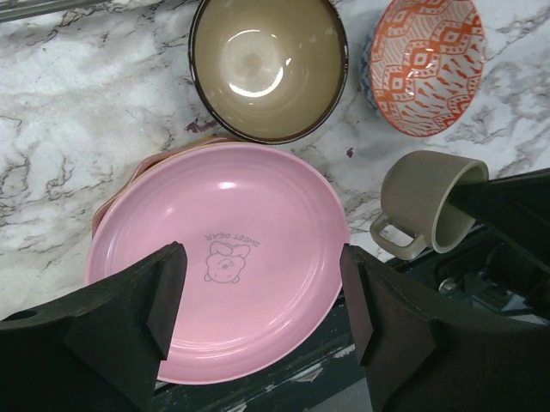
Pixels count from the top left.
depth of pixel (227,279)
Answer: Approx. 27.6 cm.
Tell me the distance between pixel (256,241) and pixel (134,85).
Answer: Approx. 15.2 cm.
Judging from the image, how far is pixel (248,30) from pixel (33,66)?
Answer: Approx. 15.2 cm.
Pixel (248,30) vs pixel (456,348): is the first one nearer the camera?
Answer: No.
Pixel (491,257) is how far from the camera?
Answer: Approx. 43.5 cm.
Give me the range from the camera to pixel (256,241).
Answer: Approx. 27.5 cm.
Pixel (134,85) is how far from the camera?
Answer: Approx. 25.2 cm.
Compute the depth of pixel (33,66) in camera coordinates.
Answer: Approx. 22.8 cm.
